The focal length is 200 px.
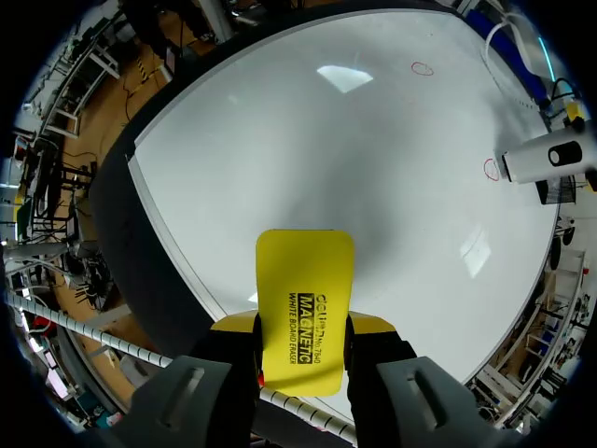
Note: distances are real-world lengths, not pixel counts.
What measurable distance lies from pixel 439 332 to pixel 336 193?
0.194 m

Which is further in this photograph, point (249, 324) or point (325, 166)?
point (325, 166)

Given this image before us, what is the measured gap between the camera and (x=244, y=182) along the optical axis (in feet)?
0.541

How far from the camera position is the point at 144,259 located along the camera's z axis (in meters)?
0.168

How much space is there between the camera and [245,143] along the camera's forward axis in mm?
165

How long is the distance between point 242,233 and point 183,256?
7.0cm

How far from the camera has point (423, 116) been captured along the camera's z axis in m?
0.160

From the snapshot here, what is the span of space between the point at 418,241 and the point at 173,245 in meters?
0.239

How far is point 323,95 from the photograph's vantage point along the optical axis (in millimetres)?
163

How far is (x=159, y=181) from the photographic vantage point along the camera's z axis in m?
0.167

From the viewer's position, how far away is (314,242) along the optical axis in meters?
0.088

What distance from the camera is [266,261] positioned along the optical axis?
0.284 ft

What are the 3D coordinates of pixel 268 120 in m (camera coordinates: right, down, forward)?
(-0.033, -0.102, 0.164)

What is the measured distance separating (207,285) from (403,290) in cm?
18.5

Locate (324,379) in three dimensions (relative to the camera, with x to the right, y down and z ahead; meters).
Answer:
(0.011, 0.082, 0.084)

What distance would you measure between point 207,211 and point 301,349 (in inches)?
5.56

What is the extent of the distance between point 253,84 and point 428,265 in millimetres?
259

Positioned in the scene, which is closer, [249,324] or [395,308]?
[249,324]

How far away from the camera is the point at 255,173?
0.165 metres

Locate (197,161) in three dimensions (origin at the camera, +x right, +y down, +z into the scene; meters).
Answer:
(-0.105, -0.066, 0.166)
